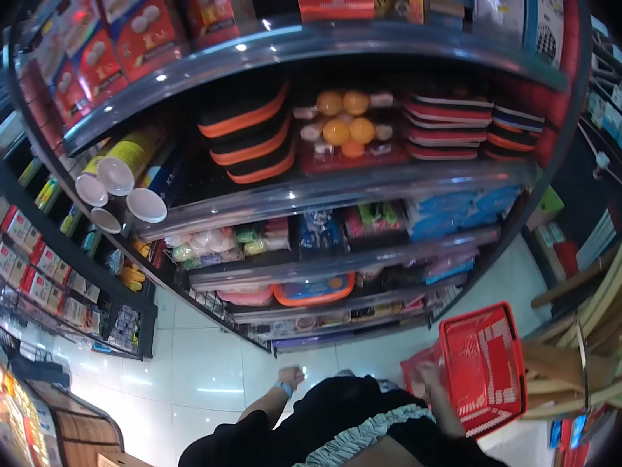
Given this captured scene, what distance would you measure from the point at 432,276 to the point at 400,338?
34.53 inches

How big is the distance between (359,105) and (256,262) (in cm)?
44.3

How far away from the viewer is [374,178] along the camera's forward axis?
400 mm

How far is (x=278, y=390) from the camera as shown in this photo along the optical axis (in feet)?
1.678

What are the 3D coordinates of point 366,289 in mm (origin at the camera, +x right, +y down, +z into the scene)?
(201, 205, 841)

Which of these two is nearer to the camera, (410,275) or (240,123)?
(240,123)

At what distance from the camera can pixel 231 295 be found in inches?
28.83

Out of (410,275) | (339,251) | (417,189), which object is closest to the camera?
(417,189)

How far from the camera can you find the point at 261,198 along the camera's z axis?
1.287 feet

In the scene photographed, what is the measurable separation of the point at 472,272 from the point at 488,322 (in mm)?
242

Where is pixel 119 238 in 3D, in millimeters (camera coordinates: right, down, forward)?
(-401, 11, 382)

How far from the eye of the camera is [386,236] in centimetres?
55.5

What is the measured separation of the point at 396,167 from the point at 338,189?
11.5 cm

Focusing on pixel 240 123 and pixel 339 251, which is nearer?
pixel 240 123

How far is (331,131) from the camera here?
1.121 feet

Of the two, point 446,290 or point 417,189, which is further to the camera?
point 446,290

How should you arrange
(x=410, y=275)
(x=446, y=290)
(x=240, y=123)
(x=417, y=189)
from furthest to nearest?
(x=446, y=290) > (x=410, y=275) > (x=417, y=189) > (x=240, y=123)

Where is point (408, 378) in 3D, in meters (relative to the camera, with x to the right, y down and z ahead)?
(0.533, 0.780, 1.039)

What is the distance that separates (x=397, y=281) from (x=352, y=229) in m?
0.297

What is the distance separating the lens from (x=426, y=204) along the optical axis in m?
0.466

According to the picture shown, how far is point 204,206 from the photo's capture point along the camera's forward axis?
39.6 centimetres

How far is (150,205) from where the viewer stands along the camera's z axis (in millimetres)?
286

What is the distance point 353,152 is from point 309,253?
0.279 m
